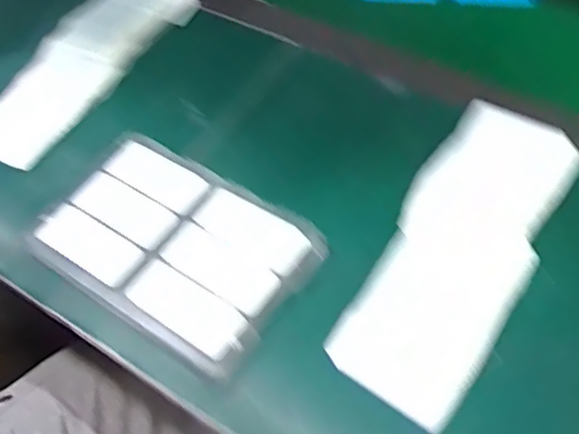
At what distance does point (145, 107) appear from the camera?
1.889 feet

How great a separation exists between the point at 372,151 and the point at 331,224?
86 millimetres

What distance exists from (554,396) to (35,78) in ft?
1.77

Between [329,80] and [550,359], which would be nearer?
[550,359]

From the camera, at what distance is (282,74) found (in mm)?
601

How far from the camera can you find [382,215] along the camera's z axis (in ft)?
1.59

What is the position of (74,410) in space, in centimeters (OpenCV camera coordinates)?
(-21.9, 19.7, 62.0)

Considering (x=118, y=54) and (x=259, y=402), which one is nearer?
(x=259, y=402)

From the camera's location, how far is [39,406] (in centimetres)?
61.8

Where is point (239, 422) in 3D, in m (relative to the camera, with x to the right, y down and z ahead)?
(-0.034, 0.141, 0.417)

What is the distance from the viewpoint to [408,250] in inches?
17.94

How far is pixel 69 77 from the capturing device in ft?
1.95

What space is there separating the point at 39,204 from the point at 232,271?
0.18m

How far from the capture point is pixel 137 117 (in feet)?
1.87

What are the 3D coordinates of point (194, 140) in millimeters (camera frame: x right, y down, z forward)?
(-87, -70, 555)

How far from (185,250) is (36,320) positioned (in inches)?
31.06

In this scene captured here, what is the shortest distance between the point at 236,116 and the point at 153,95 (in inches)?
3.33

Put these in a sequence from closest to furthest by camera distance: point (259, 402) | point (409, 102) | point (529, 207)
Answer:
point (259, 402) < point (529, 207) < point (409, 102)

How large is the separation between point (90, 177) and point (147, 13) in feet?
0.73

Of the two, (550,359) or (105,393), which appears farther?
(105,393)

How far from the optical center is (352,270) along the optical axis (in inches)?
17.96

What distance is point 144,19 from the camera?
2.111 ft

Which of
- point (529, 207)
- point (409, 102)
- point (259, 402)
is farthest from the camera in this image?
point (409, 102)
